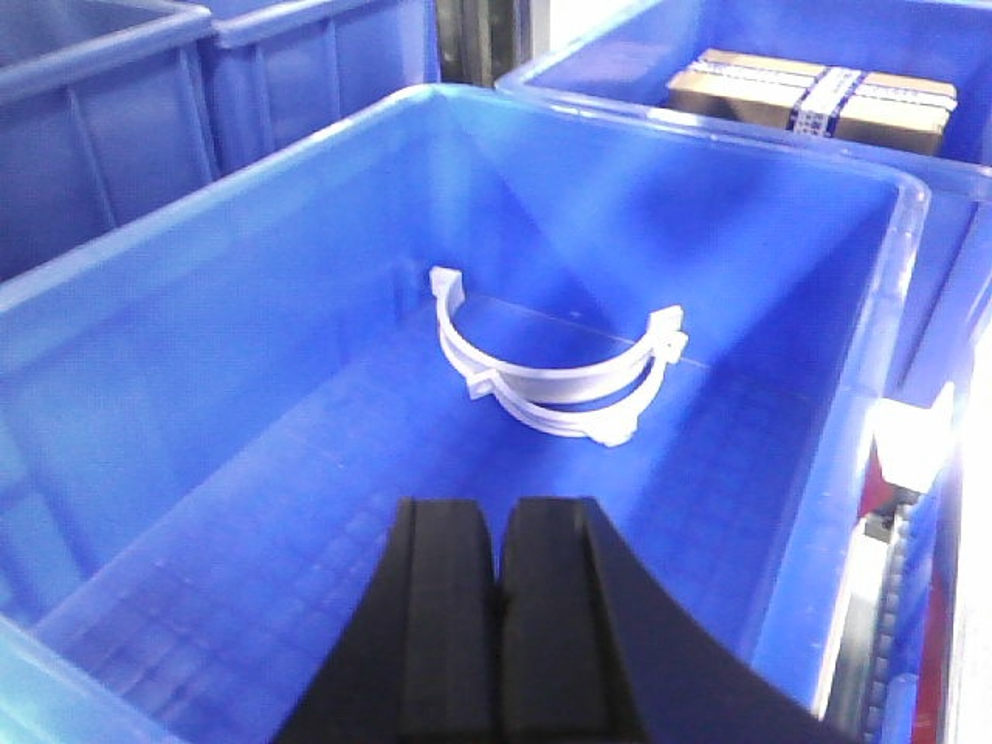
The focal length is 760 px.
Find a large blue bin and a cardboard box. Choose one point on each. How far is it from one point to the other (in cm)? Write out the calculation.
Large blue bin: pixel (298, 65), depth: about 69.8 cm
Cardboard box: pixel (884, 109), depth: about 71.1 cm
Offset across the image: about 53.9 cm
Depth offset = 71.1 - 69.8 = 1.3 cm
Straight-line distance = sqrt(offset across the image^2 + depth offset^2) = sqrt(53.9^2 + 1.3^2) = 53.9 cm
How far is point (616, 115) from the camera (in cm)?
49.1
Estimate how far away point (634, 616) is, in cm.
8.6
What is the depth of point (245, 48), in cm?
65.1
